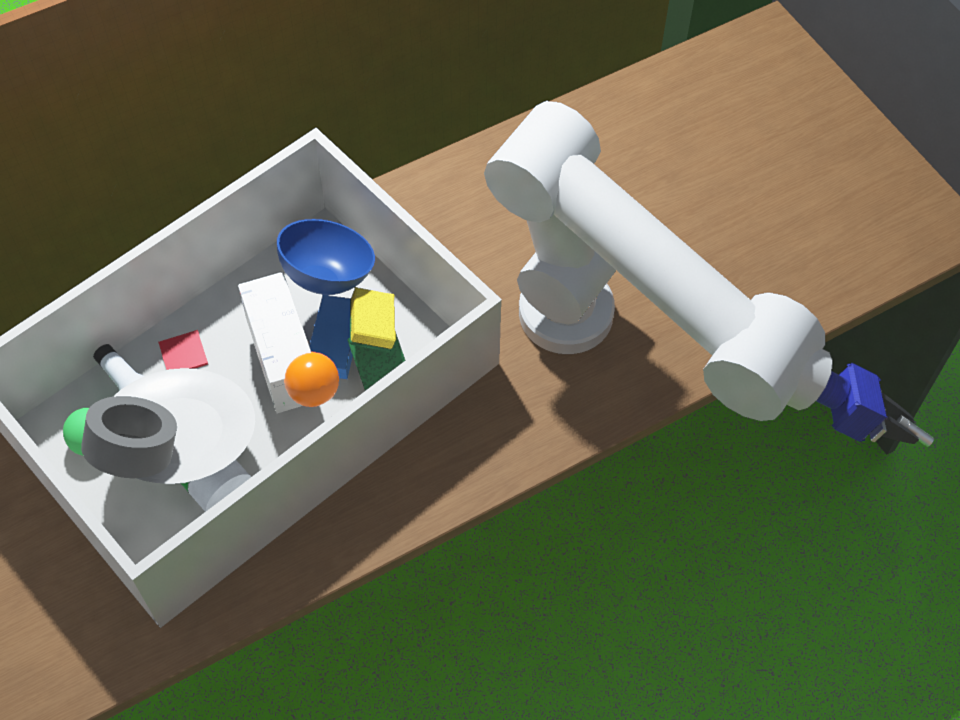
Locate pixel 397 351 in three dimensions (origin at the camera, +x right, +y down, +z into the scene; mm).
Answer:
(-115, -12, 1926)

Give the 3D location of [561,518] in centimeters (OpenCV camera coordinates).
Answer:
(15.7, 30.6, 265.5)

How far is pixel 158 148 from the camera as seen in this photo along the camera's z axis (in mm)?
2324

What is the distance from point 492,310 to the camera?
1861 mm

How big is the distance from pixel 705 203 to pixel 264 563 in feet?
2.885

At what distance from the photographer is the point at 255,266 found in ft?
6.840

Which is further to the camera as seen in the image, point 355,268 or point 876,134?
point 876,134

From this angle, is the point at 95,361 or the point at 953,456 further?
the point at 953,456

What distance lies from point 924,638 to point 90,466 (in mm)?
1539

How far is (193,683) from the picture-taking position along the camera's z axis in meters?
2.487

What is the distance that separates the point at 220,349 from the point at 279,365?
196 millimetres

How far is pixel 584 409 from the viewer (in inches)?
77.38

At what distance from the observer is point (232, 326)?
203.0cm

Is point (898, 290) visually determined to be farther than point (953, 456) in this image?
No

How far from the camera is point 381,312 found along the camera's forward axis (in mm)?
1900

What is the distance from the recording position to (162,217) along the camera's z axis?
8.095 feet

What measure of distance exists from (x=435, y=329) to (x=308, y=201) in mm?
285
